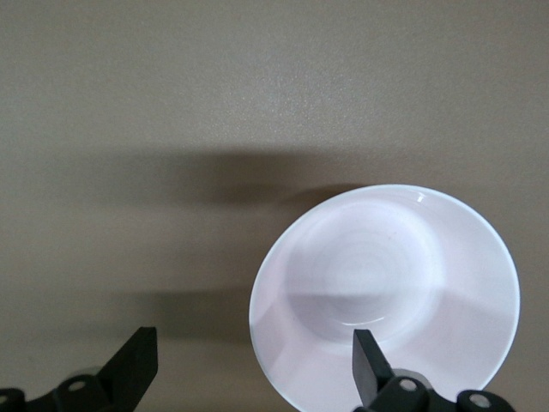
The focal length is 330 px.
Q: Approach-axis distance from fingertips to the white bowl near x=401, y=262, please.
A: 0.021 meters
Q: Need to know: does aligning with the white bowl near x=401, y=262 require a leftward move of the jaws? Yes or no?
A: no
